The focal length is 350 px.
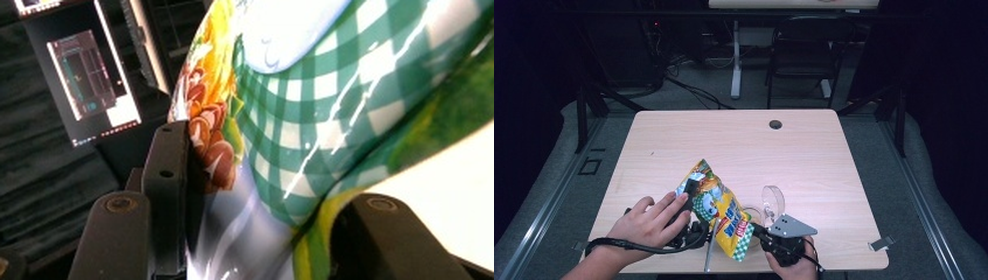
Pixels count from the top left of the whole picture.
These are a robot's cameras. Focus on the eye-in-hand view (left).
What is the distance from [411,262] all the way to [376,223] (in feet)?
0.039

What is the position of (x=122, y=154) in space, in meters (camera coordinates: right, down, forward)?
(-0.629, 0.070, 1.724)

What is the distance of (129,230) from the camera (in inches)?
2.58

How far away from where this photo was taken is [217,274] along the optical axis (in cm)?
8.1

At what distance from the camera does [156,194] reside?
8.0 cm

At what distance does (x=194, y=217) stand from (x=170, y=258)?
0.48 inches

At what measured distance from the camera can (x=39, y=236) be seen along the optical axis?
2.027 meters

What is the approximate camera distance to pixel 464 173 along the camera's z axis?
32.2 cm

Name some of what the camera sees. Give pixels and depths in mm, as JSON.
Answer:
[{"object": "bag", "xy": [353, 78], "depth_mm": 58}, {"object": "lit monitor", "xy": [85, 78], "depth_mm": 1531}]

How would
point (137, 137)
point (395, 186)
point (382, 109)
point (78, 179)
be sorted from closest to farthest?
1. point (382, 109)
2. point (395, 186)
3. point (137, 137)
4. point (78, 179)

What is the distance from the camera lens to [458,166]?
32.4 cm

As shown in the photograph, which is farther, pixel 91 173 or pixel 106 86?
pixel 91 173

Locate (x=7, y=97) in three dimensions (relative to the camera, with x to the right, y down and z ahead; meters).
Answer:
(-1.316, -0.239, 1.805)

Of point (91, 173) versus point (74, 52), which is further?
point (91, 173)

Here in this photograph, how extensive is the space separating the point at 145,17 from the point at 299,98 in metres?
1.192

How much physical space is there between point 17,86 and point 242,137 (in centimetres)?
215.0

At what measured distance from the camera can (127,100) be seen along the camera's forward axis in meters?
1.595

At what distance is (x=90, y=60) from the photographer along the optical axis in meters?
1.518
